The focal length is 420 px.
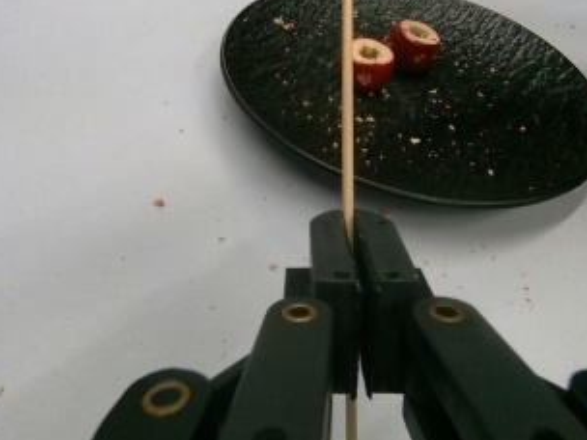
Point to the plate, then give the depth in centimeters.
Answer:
(493, 126), 22.0 centimeters

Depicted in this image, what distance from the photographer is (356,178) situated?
0.166 metres

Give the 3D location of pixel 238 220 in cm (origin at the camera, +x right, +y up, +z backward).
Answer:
(-2.3, 0.0, -17.6)

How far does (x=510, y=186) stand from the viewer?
178mm

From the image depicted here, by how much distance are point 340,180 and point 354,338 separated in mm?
126

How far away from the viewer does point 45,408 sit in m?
0.126

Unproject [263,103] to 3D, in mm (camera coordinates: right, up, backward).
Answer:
(-14, 55, -197)

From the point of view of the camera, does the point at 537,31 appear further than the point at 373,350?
Yes

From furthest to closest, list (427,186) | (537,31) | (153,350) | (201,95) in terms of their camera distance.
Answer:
1. (537,31)
2. (201,95)
3. (427,186)
4. (153,350)

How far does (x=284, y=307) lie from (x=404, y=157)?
140mm

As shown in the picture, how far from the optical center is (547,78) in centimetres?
24.4

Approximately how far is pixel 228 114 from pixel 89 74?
3.21 inches

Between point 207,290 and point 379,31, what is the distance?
20.9 cm

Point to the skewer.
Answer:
[346,107]

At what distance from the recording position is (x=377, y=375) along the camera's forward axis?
0.078 metres

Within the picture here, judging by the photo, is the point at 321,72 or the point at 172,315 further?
the point at 321,72

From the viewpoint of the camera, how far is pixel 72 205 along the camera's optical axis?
0.173 m

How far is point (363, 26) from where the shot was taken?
0.273m

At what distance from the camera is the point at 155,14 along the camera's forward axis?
0.911 feet
